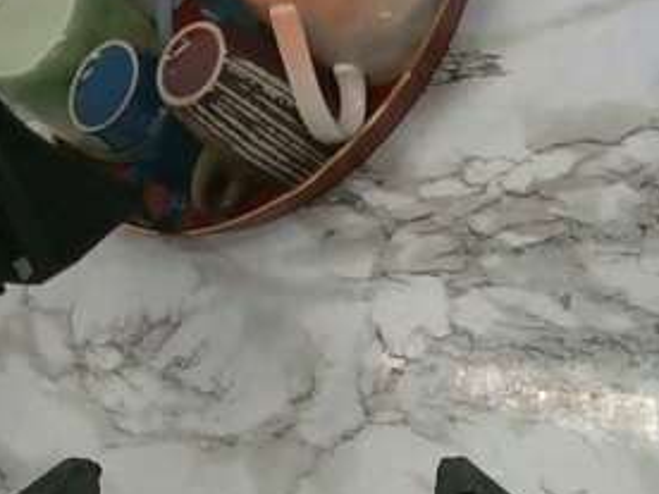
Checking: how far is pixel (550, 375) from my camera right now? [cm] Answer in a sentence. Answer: I'd say 39.2 centimetres.
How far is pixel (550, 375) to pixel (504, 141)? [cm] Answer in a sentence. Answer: The distance is about 11.3 centimetres.
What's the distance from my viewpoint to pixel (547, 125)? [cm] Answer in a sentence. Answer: Pixel (547, 125) sits about 43.0 centimetres away.
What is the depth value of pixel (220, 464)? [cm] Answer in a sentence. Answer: I'd say 47.6 centimetres.
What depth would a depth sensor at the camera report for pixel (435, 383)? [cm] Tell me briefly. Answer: About 42.1 centimetres from the camera.
